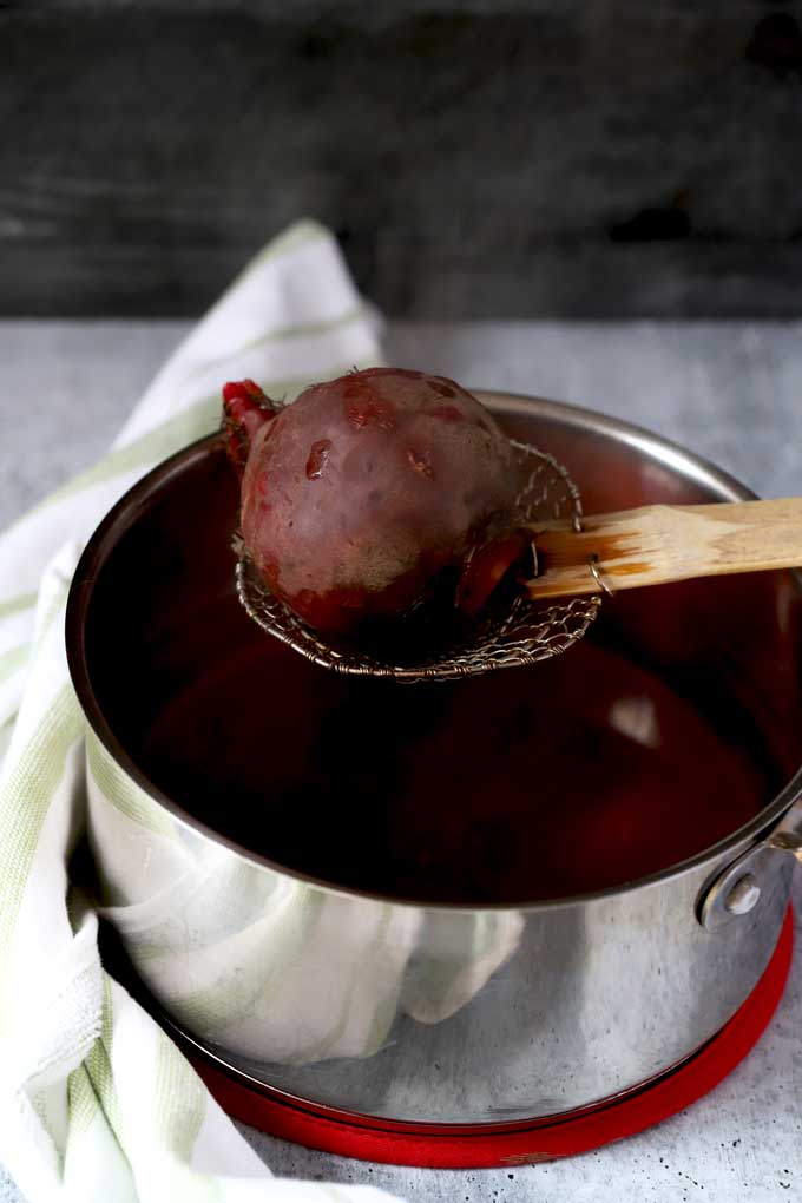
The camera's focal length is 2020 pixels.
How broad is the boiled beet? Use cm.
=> 7.1cm
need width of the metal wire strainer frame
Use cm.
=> 9.1cm
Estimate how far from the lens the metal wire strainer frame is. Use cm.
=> 57.1cm
